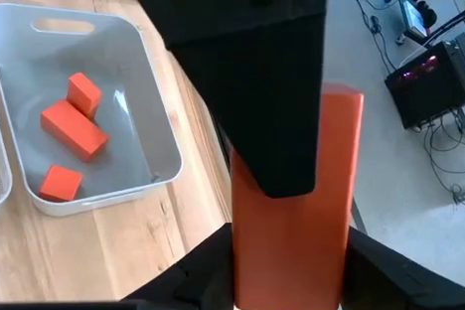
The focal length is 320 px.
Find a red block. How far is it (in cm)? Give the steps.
Location: (67, 124)
Endpoints: (62, 142), (84, 116)
Span in pixels = √((84 − 62)² + (142 − 116)²) = 34 px
Actual span ≈ 3.7 cm
Distance = focal length × actual span / span in pixels = 320 × 3.7 / 34 = 34.8 cm
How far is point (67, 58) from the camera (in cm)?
37.2
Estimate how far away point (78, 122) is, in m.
0.35
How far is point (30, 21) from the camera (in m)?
0.31
